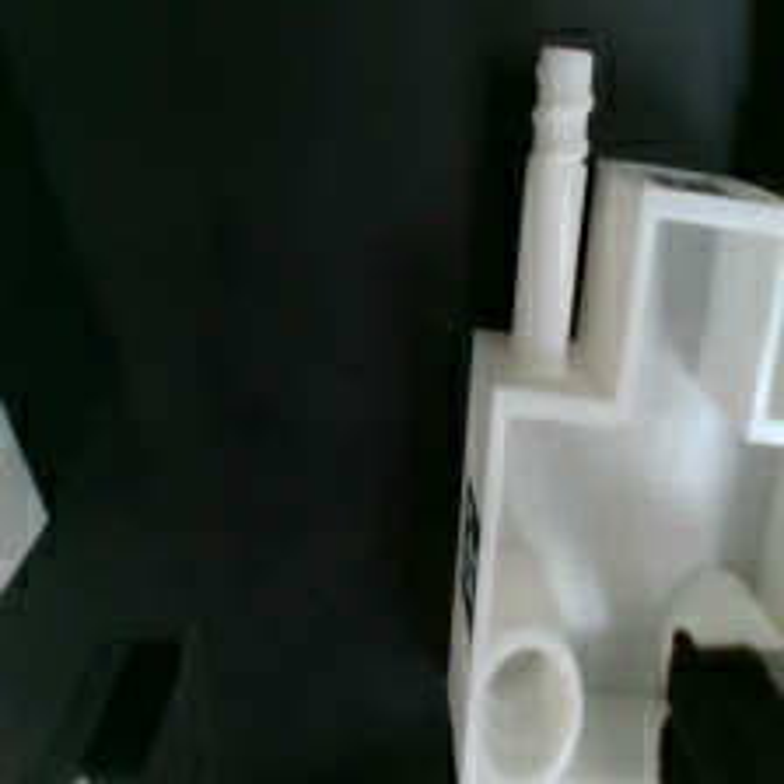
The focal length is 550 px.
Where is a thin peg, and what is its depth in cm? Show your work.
Location: (561, 194)
Edge pixels: (522, 207), (581, 213)
Size in the image = sqrt((581 - 522)^2 + (213 - 207)^2) = 59 px
Actual size ≈ 1.5 cm
Distance from the camera = focal length * actual size / size in the image = 550 * 1.5 / 59 = 14.0 cm
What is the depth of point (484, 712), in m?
0.168
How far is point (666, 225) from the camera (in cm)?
15.9
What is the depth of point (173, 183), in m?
0.153
